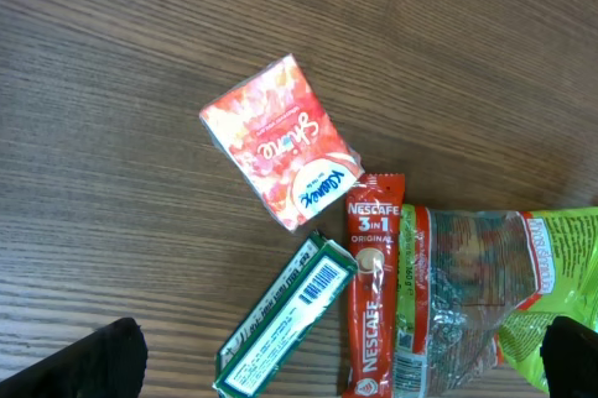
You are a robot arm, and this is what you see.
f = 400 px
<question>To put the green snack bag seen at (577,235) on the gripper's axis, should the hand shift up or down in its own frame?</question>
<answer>down</answer>
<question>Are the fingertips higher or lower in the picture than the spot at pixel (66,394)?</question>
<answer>higher</answer>
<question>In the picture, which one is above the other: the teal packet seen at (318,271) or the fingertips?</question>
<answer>the teal packet seen at (318,271)</answer>
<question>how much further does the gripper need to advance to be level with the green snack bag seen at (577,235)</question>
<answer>15.2 centimetres</answer>
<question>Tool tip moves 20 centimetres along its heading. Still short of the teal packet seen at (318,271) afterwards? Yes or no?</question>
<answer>no</answer>
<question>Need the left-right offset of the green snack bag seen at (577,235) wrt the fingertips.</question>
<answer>right by 15.0 centimetres</answer>
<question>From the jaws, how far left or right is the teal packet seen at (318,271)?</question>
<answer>left by 1.4 centimetres</answer>
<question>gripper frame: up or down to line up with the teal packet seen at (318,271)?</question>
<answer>down</answer>
